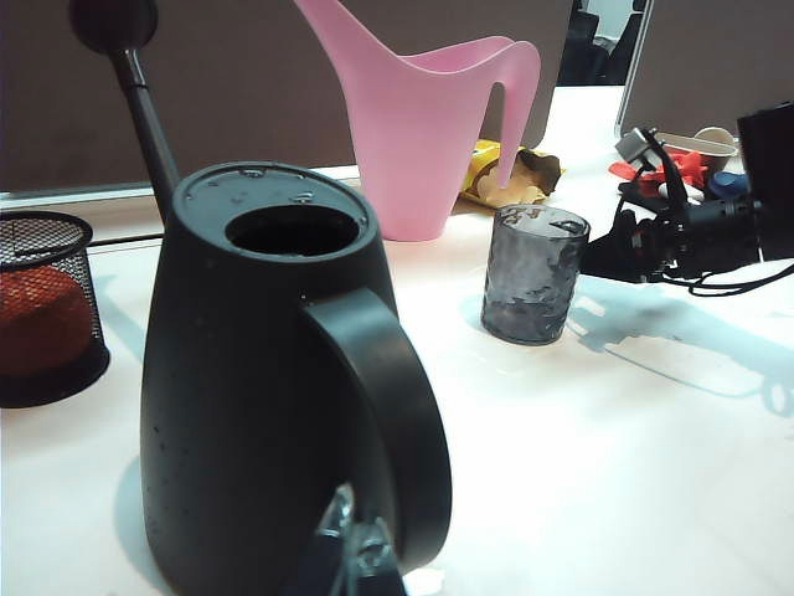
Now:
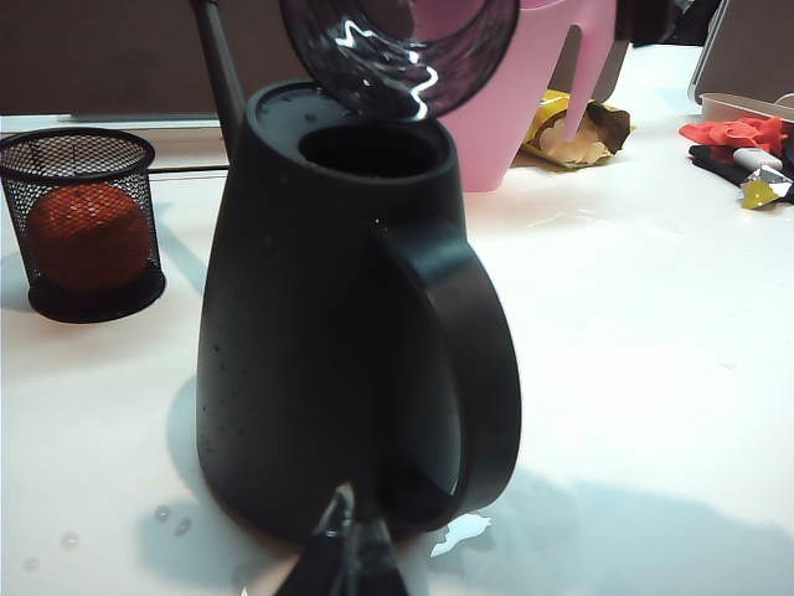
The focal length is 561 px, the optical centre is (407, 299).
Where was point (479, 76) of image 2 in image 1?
moved
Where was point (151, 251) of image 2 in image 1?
[94, 328]
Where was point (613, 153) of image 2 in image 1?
[547, 195]
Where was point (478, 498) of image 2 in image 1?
[419, 558]
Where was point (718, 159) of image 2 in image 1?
[646, 194]
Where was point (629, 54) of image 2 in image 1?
[559, 97]
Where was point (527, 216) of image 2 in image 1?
[470, 262]
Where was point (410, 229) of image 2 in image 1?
[334, 301]
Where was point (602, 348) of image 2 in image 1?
[545, 386]
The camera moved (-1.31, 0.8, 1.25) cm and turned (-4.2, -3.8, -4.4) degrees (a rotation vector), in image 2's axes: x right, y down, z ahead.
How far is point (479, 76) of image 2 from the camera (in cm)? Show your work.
In image 1: it moved, so can't triangulate
Estimated depth ≈ 20.1 cm
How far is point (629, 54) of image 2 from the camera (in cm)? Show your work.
In image 1: (559, 97)
Lens distortion: small
With the camera's turn undone = (559, 97) rotated by (4.2, 3.8, 4.4) degrees = (623, 59)
Shift in x = 623 - 629 = -6 px, too small to triangulate
Estimated depth ≈ 157.1 cm
